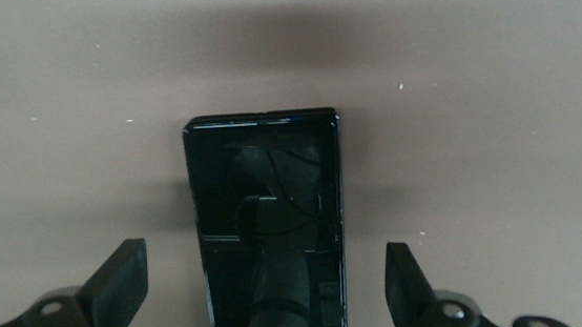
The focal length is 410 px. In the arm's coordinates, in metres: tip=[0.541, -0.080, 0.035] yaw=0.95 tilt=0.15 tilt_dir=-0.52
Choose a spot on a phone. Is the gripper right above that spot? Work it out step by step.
Phone: pixel (265, 169)
Going straight down, the gripper lands at: (272, 217)
Error right in the image ≈ -0.002 m
Error up in the image ≈ 0.024 m
Image right, in the arm's axes = (cos(yaw), sin(yaw)) = (cos(0.95), sin(0.95)) = (0.582, 0.813)
Image up, in the arm's axes = (-sin(yaw), cos(yaw)) = (-0.813, 0.582)
Move = error right × image right + error up × image up = -0.002 × (0.582, 0.813) + 0.024 × (-0.813, 0.582) = (-0.021, 0.012) m
Goal = tip + move = (0.541, -0.080) + (-0.021, 0.012) = (0.520, -0.068) m
Length of the move = √((-0.021)² + 0.012²) = 0.024 m
Lined up (within 0.02 m)? 0.024 ≥ 0.02, so no
